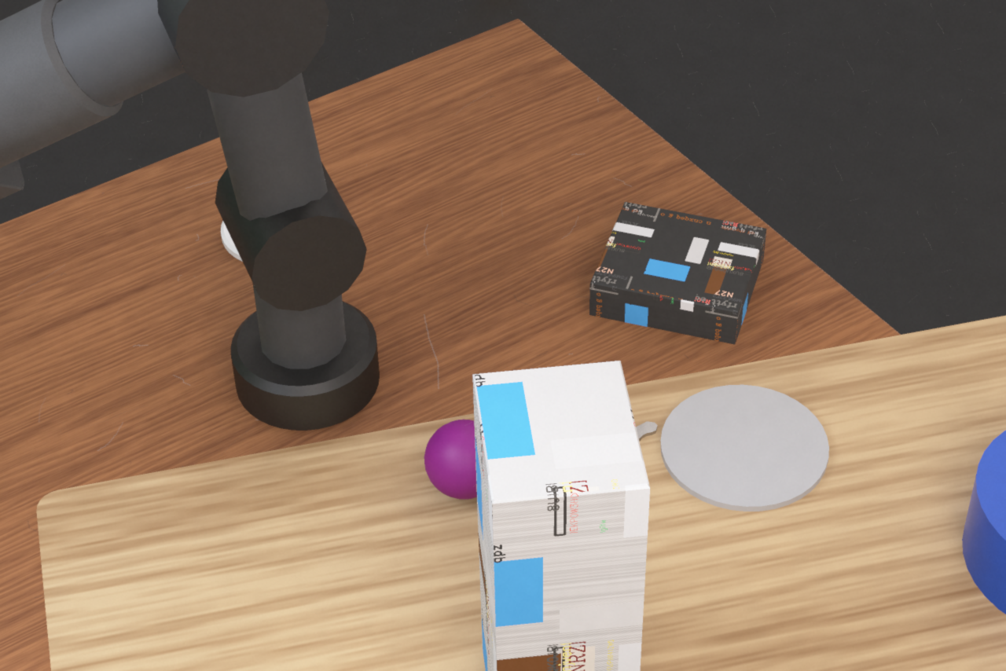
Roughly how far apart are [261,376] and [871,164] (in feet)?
5.697

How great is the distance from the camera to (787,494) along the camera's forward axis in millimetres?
1046

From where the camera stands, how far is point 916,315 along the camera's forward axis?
2448 millimetres

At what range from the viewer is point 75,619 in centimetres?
99.7

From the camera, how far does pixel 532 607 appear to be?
840 millimetres

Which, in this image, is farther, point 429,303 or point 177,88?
point 177,88

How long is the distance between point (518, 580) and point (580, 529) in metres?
0.039

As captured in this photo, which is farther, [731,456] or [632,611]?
[731,456]

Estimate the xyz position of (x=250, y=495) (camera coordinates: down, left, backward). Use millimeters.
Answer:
(87, 137, -1057)

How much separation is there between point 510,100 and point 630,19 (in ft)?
5.444

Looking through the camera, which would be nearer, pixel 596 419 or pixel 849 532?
pixel 596 419

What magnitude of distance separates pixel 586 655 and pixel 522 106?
531mm

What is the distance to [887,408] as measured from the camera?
109.7 cm

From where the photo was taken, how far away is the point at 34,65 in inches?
31.14

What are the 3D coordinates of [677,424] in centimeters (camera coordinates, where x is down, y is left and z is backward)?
(5.0, -9.7, -108.5)

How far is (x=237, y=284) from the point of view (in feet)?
3.878

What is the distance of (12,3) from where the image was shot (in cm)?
298.6
